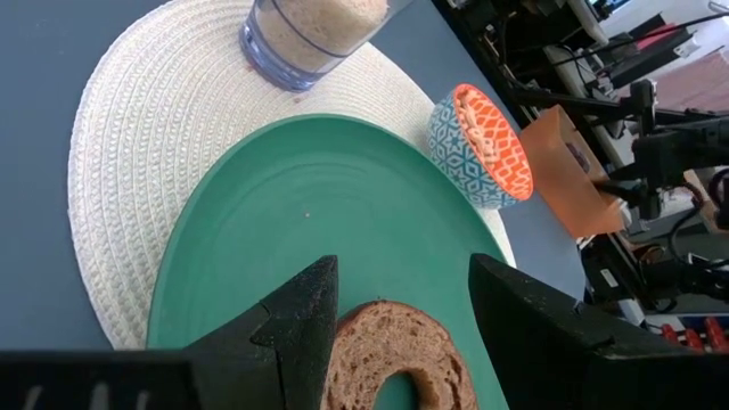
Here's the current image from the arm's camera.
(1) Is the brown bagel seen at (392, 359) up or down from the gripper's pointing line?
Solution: Shift down.
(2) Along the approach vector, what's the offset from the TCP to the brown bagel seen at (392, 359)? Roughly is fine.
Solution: I'd say 5 centimeters.
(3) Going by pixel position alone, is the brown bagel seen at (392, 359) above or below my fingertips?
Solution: The brown bagel seen at (392, 359) appears below the fingertips in the shot.
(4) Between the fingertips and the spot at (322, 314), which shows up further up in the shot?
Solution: In the shot, the fingertips appear further up.
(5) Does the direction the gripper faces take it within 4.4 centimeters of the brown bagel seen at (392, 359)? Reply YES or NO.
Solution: NO
